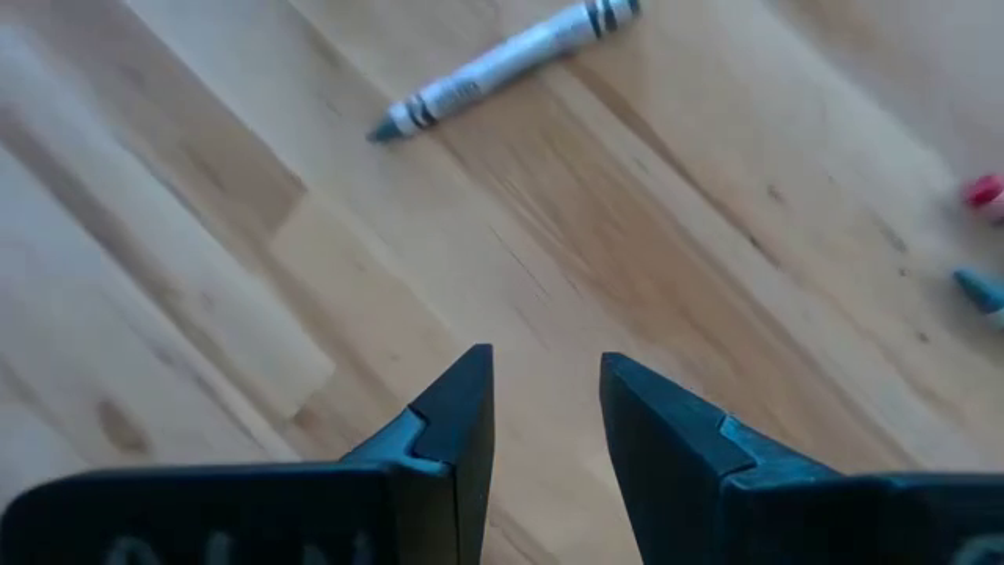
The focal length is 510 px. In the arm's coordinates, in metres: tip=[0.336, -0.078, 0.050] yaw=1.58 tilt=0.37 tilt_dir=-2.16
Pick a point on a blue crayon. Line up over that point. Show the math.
Blue crayon: pixel (981, 287)
Going straight down, the gripper lands at: (598, 315)
Offset right in the image ~ 0.098 m
Offset up in the image ~ 0.014 m
Image right, in the arm's axes = (cos(yaw), sin(yaw)) = (cos(1.58), sin(1.58)) = (-0.009, 1.000)
Image up, in the arm's axes = (-sin(yaw), cos(yaw)) = (-1.000, -0.009)
Move = offset right * image right + offset up * image up = 0.098 * (-0.009, 1.000) + 0.014 * (-1.000, -0.009) = (-0.015, 0.098) m
Goal = tip + move = (0.336, -0.078) + (-0.015, 0.098) = (0.321, 0.020) m
Length of the move = sqrt((-0.015)**2 + 0.098**2) = 0.099 m
Lined up before the move (within 0.02 m)? 0.099 >= 0.02, so no
